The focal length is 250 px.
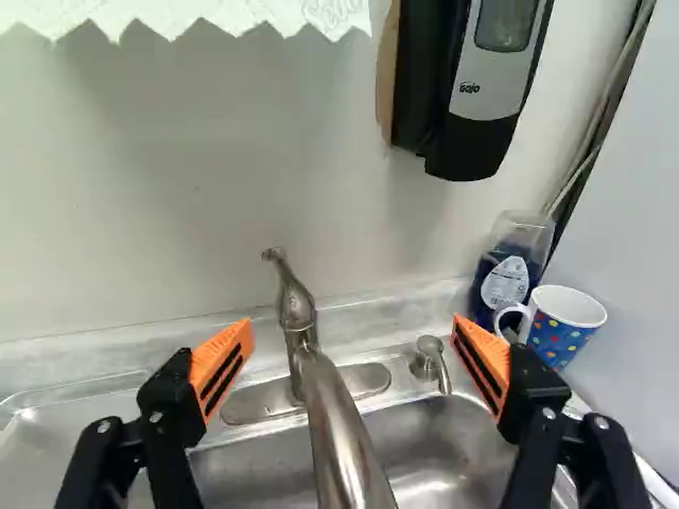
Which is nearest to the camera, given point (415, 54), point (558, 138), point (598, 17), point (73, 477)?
point (73, 477)

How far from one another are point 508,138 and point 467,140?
0.171 feet

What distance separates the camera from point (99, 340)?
37.5 cm

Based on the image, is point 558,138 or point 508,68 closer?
point 508,68

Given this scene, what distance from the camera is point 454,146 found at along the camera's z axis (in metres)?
0.253

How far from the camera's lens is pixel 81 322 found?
36.6cm

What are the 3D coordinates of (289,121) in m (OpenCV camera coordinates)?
(-0.070, -0.167, 0.295)

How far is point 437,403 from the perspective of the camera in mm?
401

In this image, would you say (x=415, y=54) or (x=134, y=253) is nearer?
(x=415, y=54)

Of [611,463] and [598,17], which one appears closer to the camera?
[611,463]

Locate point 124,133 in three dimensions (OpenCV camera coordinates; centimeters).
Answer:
(-23.8, -13.9, 26.4)

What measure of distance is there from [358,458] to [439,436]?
0.347 metres

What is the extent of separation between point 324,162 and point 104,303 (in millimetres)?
372

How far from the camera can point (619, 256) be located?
1.067 ft

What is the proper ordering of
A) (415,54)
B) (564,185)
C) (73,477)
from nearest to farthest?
(73,477) < (415,54) < (564,185)

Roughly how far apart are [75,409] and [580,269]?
31.40 inches

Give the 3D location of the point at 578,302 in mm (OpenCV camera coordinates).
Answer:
(331, 55, 360)

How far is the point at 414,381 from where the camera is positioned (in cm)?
41.6

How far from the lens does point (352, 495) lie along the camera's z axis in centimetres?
14.9

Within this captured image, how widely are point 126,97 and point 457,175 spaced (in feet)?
1.145

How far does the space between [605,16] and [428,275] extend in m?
0.408

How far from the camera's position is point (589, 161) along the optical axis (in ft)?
1.237

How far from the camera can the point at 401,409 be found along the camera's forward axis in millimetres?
392
